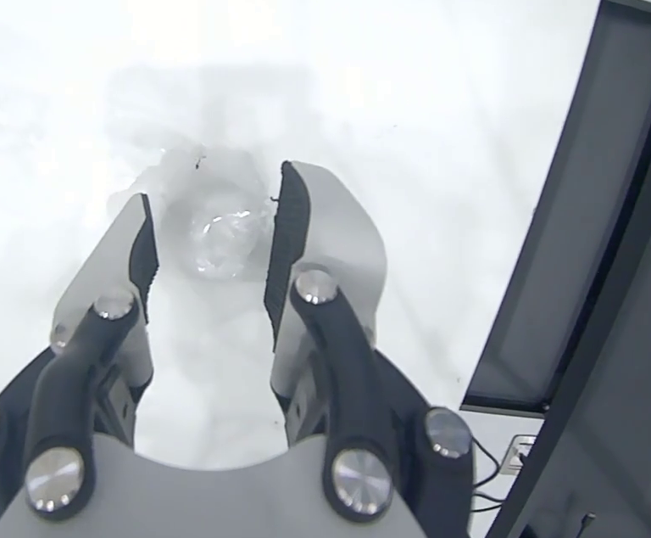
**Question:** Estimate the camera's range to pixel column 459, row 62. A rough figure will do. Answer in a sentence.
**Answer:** In this image, the depth of pixel column 459, row 62 is roughly 13 centimetres.

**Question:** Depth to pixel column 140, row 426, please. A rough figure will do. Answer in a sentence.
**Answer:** The estimated depth of pixel column 140, row 426 from the camera is 16 centimetres.

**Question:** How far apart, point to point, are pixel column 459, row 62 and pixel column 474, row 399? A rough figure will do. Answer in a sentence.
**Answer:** Going straight from pixel column 459, row 62 to pixel column 474, row 399 covers 95 centimetres.

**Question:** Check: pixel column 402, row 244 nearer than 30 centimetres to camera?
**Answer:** yep

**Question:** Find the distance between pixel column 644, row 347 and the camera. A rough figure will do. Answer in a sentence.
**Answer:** From where the picture was taken, pixel column 644, row 347 is about 49 centimetres away.

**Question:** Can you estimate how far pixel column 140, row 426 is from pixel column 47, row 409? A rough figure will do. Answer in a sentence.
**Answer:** Measured in 3D, the distance from pixel column 47, row 409 to pixel column 140, row 426 is 11 centimetres.

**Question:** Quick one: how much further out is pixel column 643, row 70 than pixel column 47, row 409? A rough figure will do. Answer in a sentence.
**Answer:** From the camera, pixel column 643, row 70 is more distant than pixel column 47, row 409 by 69 centimetres.

